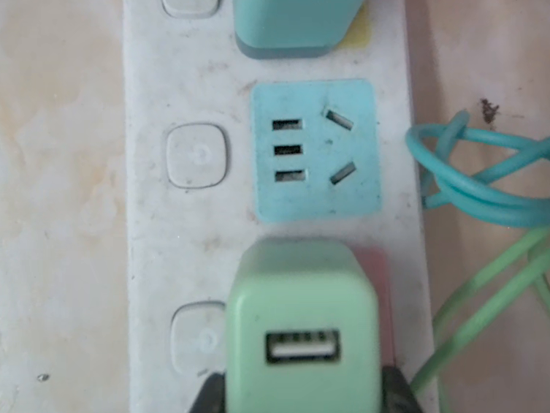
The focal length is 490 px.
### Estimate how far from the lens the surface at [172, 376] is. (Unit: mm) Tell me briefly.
129 mm from the camera.

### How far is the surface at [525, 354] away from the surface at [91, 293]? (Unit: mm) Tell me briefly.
Somewhere around 140 mm.

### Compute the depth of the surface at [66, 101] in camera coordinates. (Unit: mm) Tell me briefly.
Estimated at 154 mm.

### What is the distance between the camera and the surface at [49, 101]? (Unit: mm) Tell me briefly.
Estimated at 154 mm.

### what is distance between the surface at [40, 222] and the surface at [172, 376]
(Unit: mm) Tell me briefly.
Around 63 mm.

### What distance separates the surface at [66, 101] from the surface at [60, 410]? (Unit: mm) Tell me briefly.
Around 85 mm, point to point.

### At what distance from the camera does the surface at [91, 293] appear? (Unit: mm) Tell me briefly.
Around 157 mm.

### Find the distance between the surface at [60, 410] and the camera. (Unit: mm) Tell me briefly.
158 mm from the camera.

